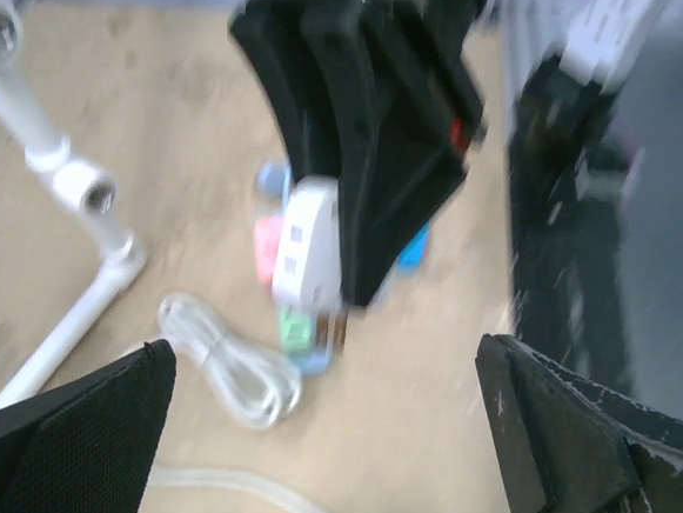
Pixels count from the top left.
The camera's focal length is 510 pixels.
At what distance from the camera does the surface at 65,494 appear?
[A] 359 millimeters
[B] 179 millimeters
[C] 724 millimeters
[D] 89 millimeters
D
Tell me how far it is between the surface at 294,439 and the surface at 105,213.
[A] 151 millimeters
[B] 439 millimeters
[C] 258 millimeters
C
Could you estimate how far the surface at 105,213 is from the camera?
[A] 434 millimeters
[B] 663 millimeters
A
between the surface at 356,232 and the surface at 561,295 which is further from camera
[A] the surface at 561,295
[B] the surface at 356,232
A
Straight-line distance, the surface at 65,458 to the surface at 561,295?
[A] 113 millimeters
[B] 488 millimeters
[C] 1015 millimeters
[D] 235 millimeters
B
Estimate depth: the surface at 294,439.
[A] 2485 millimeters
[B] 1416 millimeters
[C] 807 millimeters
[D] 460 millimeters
D
